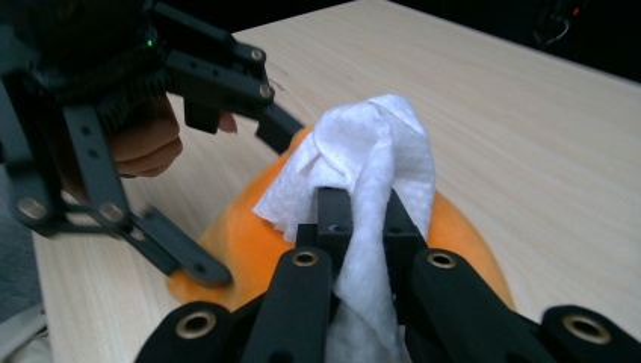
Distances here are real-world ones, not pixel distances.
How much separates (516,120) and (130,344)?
0.38m

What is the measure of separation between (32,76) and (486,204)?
0.920 feet

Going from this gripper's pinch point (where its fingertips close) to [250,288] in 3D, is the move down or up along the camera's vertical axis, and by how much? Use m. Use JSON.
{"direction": "down", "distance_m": 0.025}

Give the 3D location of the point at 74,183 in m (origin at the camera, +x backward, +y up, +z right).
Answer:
(-0.131, -0.001, -0.099)

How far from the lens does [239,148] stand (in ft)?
1.03

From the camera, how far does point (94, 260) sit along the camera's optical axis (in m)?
0.23

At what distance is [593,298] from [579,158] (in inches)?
5.86

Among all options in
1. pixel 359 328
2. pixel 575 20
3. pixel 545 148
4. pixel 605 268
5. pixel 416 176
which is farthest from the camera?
pixel 575 20

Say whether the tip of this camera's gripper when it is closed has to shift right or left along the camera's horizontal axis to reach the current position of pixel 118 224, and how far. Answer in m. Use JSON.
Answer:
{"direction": "left", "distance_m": 0.078}

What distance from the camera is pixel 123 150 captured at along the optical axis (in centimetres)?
16.1

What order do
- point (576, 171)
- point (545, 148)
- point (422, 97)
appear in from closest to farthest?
point (576, 171) < point (545, 148) < point (422, 97)

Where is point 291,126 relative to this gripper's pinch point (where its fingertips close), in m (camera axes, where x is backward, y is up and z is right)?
(-0.042, 0.032, -0.022)

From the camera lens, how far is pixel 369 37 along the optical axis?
49.9cm

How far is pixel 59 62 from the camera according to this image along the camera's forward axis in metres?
0.12

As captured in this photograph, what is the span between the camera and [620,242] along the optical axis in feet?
0.76

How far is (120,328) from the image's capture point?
0.635 ft

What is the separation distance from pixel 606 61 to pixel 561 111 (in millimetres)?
1489

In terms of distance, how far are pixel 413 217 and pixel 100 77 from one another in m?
0.13

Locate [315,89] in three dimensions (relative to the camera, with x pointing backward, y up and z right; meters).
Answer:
(-0.389, 0.108, -0.006)

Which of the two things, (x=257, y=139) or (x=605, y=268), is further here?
(x=257, y=139)

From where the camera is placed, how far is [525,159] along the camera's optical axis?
0.30 meters

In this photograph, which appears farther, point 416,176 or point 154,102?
point 154,102

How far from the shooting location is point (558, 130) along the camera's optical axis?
32.7cm

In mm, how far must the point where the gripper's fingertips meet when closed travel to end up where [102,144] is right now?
92

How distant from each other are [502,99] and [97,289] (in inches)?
16.46

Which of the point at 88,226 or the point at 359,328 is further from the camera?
the point at 88,226

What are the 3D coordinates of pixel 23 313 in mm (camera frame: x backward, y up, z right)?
(-304, -123, -276)
